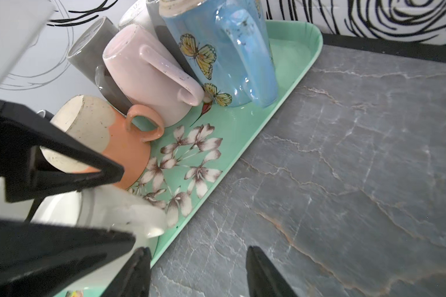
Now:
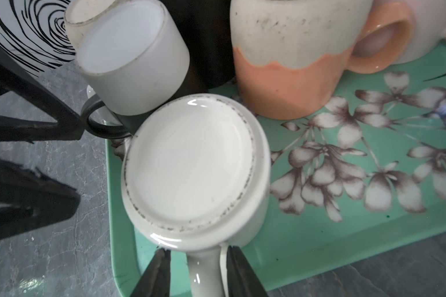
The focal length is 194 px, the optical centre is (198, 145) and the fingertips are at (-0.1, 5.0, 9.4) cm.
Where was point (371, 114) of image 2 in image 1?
[167, 160]
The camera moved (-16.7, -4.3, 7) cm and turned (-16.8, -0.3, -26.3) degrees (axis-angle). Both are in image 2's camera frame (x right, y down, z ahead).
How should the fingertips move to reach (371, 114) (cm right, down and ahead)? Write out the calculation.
In image 1: (167, 160)
Lens distortion: small
Without the rotation = (167, 160) rotated by (16.8, 0.3, 26.3) degrees = (177, 89)
Disparity in x = 177 - 371 = -194 px
Pixels from centre = 177 - 198 = -21 px
Depth = (focal length · move right - pixels from centre · move ahead) / disparity = (194 · (-16.7) - (-21) · 7) / (-194) = (-3239.8 - (-147)) / (-194) = -3092.8 / (-194) = 15.9 cm
Right of the camera ≈ 14.3 cm
Down from the camera ≈ -2.4 cm
Offset = (right, down, depth) - fingertips = (14.3, -2.4, 15.9) - (-0.1, 5.0, 9.4) = (14.4, -7.4, 6.5) cm
Is that point where the fingertips would close? no
